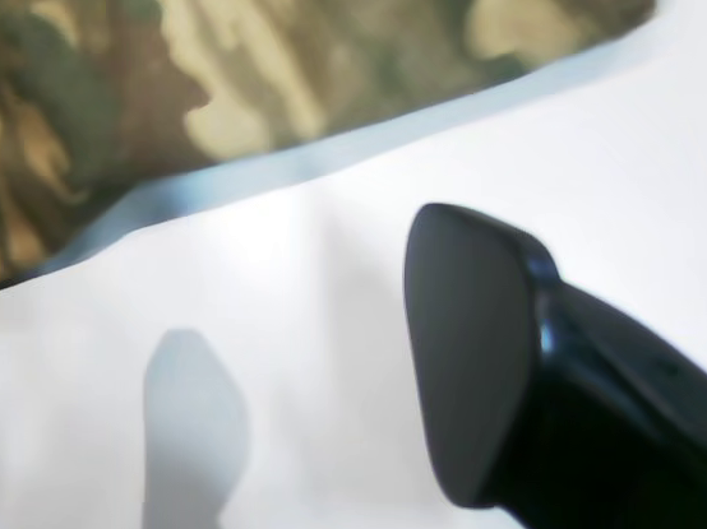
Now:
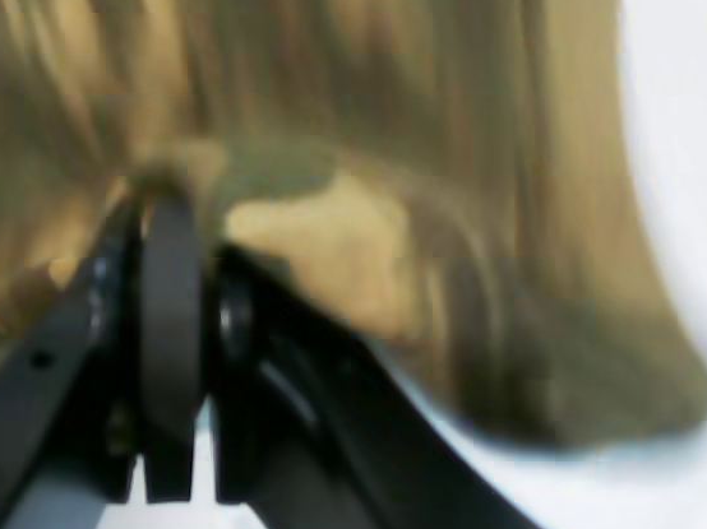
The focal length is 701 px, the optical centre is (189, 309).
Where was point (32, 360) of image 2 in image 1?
on the gripper
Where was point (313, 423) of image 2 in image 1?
on the gripper
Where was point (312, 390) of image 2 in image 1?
on the gripper
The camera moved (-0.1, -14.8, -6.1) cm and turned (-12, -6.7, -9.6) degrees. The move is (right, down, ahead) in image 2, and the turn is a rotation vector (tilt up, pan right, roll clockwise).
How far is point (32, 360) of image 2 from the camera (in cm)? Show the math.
Match in image 1: it moves with the camera, so can't triangulate
Depth by eye ~ 8.6 cm
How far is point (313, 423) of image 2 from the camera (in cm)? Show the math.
Match in image 1: it moves with the camera, so can't triangulate
Depth by eye ~ 7.7 cm
